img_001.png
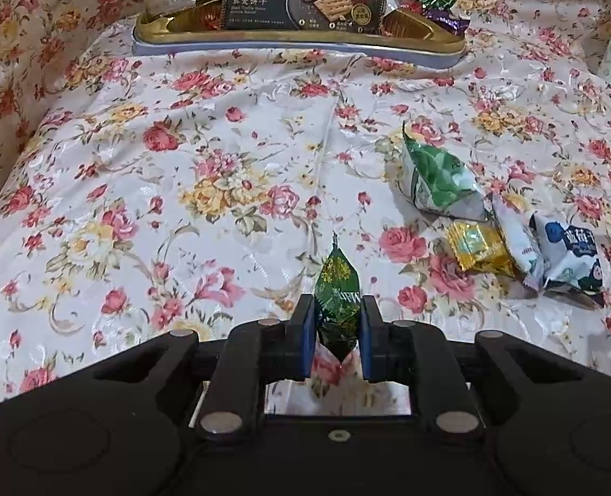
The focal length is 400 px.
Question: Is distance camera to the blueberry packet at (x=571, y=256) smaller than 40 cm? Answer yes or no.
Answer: Yes

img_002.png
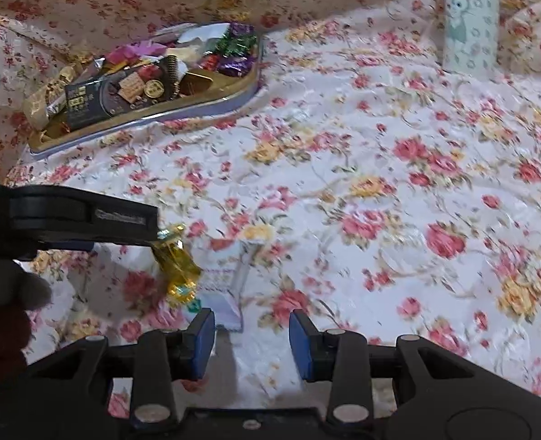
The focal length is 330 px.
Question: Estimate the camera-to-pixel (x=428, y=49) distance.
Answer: 36.5 cm

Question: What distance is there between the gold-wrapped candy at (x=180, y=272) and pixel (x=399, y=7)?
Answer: 40.3 cm

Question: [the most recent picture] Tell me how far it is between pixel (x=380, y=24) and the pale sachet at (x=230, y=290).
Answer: 38.6 cm

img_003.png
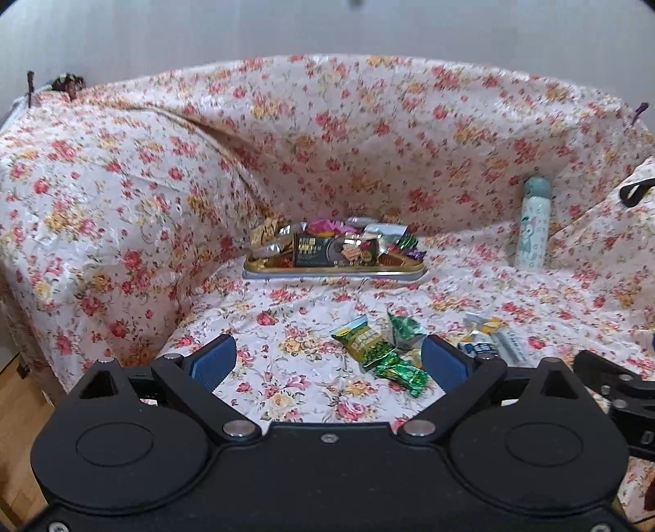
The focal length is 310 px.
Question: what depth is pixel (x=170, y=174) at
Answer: 41.6 cm

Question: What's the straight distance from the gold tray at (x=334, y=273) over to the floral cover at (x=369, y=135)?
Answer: 26.1 cm

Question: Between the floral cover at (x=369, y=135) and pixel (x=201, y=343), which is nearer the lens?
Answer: Pixel (x=201, y=343)

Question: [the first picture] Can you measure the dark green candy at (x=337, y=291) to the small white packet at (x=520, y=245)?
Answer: 12.2 cm

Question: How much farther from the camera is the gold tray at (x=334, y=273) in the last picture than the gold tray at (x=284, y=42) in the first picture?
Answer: 18.3 cm

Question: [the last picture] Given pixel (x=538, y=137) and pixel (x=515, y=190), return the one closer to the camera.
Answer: Pixel (x=538, y=137)

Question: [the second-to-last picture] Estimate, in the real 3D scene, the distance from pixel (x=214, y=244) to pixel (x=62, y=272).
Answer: 14.2 cm

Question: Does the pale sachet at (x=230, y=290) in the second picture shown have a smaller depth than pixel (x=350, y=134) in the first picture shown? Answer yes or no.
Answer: Yes

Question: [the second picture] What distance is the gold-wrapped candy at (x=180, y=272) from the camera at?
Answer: 20.8 cm

